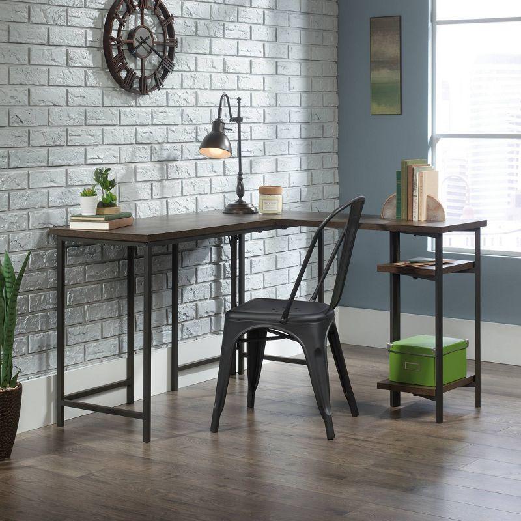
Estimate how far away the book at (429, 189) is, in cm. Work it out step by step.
Edges: (426, 167), (425, 220)
Actual size ≈ 21.5 cm
Size in the image = √((426 - 425)² + (220 - 167)²) = 53 px
Focal length ≈ 1460 px
Distance = focal length × actual size / size in the image = 1460 × 21.5 / 53 = 592.3 cm
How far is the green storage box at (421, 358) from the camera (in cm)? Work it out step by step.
Edges: (388, 359), (467, 363)
Actual size ≈ 32.1 cm
Size in the image = √((467 - 388)² + (363 - 359)²) = 79 px
Distance = focal length × actual size / size in the image = 1460 × 32.1 / 79 = 593.2 cm
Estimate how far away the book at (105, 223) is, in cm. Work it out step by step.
Edges: (69, 228), (132, 222)
Actual size ≈ 24.0 cm
Size in the image = √((132 - 69)² + (228 - 222)²) = 63 px
Distance = focal length × actual size / size in the image = 1460 × 24.0 / 63 = 556.2 cm
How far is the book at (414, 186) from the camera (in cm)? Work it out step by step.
Edges: (420, 161), (408, 220)
Actual size ≈ 24.8 cm
Size in the image = √((420 - 408)² + (220 - 161)²) = 60 px
Distance = focal length × actual size / size in the image = 1460 × 24.8 / 60 = 603.5 cm
